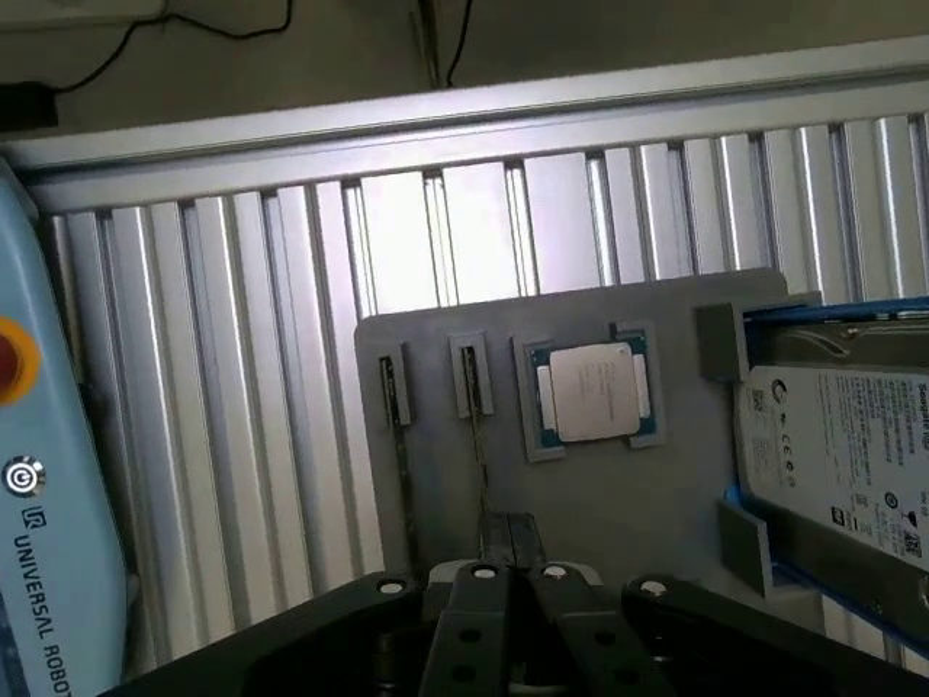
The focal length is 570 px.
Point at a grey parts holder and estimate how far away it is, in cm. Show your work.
Position in the image: (620, 508)
Endpoints: (364, 402), (730, 430)
Apparent size = √((730 - 364)² + (430 - 402)²) = 367 px
Real size ≈ 17.5 cm
Depth = focal length · real size / apparent size = 570 · 17.5 / 367 = 27.2 cm
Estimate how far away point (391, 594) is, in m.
0.10
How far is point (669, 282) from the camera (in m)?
0.27
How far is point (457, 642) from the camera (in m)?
0.08
